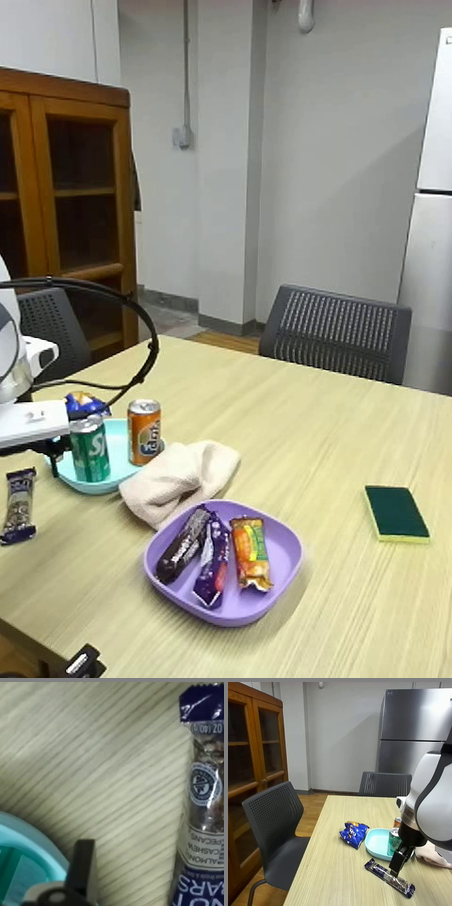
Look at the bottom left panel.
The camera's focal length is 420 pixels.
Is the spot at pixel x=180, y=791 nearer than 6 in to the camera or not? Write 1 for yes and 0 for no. 0
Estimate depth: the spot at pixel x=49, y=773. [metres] 0.22 m
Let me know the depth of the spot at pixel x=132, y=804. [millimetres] 221 mm
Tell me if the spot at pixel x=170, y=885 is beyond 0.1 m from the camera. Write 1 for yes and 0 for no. 1
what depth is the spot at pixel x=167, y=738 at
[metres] 0.20 m
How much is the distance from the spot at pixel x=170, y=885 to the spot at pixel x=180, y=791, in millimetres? 57 mm
